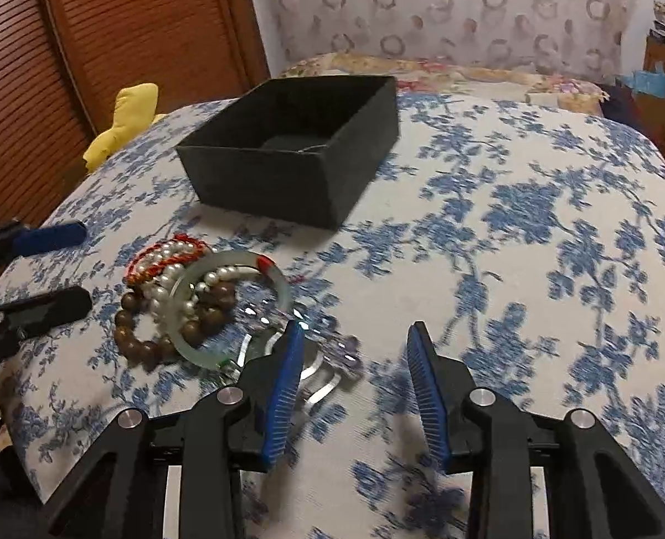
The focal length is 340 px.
Please compute the straight-line distance between the spot at pixel (268, 533) and the spot at pixel (540, 341). [inches] Round it. Leave out the unit. -> 6
Please compute the straight-line distance between the spot at pixel (116, 161) and the spot at pixel (129, 412). [inches] Round it. Leave out the unit. -> 18
Please compute the straight-line distance between the spot at pixel (513, 236) and the spot at pixel (455, 343). [inches] Round it. Leave out the unit. -> 3
Work out how far the spot at pixel (129, 412) is from the camera's viewpoint. [inches] Round it. Leave out the unit. -> 3
What is the depth value of the spot at pixel (455, 343)? [inches] Round it. Leave out the unit. -> 6
Is the separation between the spot at pixel (450, 242) and the camera under 10 inches? Reply YES or NO. -> YES
From this vantage point, how far off is the spot at pixel (540, 341)? [inches] Round it. Leave out the unit. -> 5
What distance is the spot at pixel (116, 161) from the camera at? [inches] Round it. Leave out the unit. -> 16
